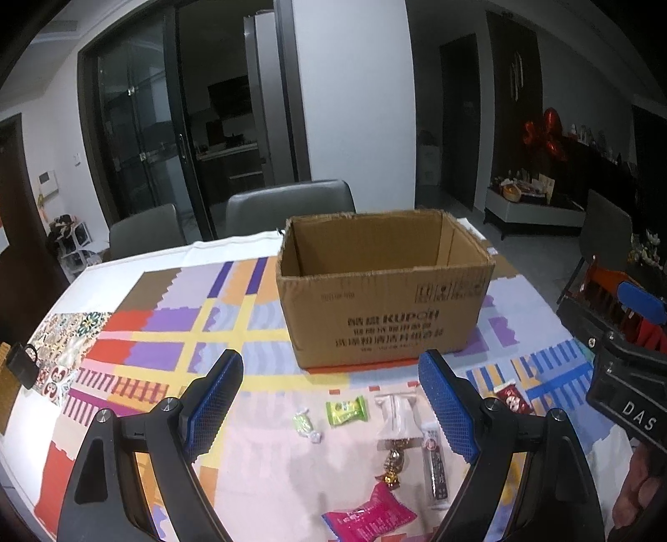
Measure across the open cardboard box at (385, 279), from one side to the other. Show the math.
Physical size ~ 20.8 cm
Edges: (382, 212), (390, 363)
Size in the image = sqrt((390 - 382)**2 + (363 - 212)**2) = 151 px
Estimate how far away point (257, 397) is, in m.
0.300
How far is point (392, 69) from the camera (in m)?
0.951
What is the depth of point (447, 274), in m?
0.235
